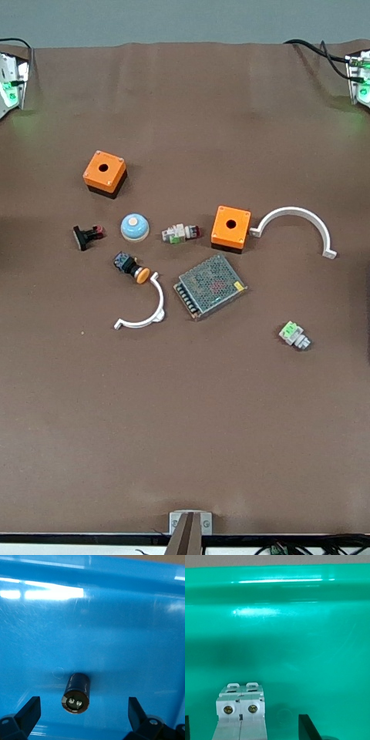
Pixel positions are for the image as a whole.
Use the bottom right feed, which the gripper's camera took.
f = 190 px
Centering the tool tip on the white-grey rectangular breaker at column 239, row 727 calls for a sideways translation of 0.001 meters to the left.
